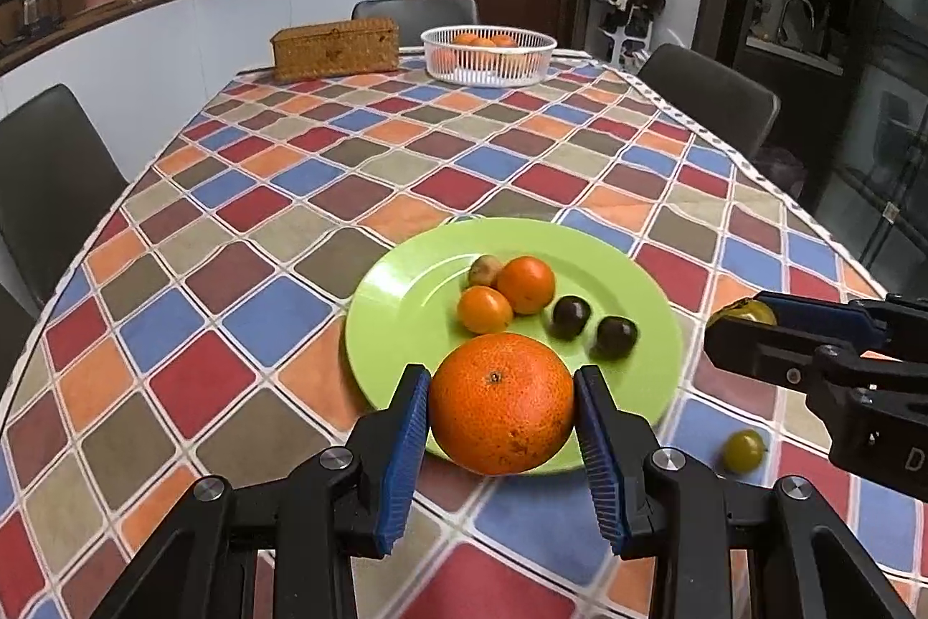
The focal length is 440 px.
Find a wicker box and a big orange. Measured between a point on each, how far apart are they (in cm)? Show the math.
Wicker box: pixel (353, 46), depth ~ 74.3 cm
Big orange: pixel (500, 390), depth ~ 10.3 cm
Offset across the image ~ 53.2 cm
Depth offset = 74.3 - 10.3 = 64.0 cm
Straight-line distance = sqrt(offset across the image**2 + depth offset**2) = sqrt(53.2**2 + 64.0**2) = 83.2 cm
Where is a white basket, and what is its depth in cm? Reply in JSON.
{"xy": [476, 66], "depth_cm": 73.9}
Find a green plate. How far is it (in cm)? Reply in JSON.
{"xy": [400, 319], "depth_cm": 28.5}
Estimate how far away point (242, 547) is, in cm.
6.0
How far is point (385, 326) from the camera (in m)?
0.27
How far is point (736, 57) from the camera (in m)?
1.62
